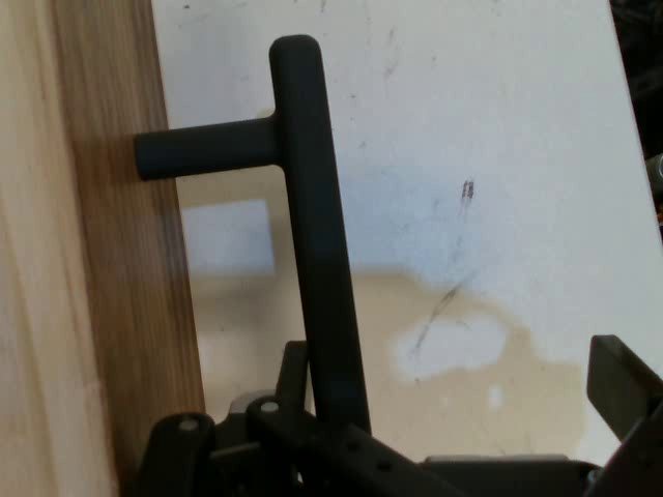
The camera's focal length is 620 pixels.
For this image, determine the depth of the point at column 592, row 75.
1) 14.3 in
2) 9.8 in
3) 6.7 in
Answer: 2
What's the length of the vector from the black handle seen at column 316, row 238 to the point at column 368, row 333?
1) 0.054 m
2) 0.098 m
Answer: 2
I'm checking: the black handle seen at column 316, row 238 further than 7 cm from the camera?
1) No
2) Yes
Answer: 2
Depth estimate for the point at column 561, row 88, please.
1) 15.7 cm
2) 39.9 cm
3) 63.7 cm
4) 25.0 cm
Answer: 4
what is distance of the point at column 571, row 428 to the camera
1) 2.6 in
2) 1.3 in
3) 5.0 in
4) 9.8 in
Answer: 4
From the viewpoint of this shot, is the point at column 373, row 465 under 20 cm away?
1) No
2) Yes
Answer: 2
